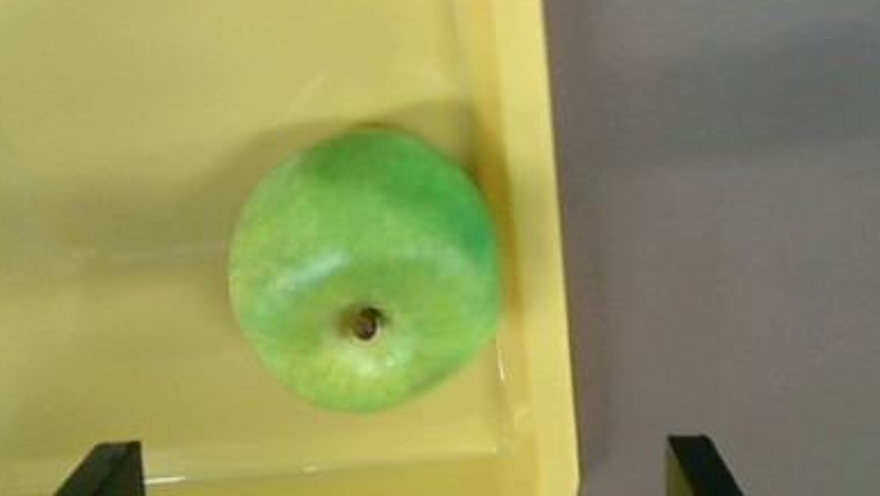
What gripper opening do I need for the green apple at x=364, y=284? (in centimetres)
about 7.5 centimetres
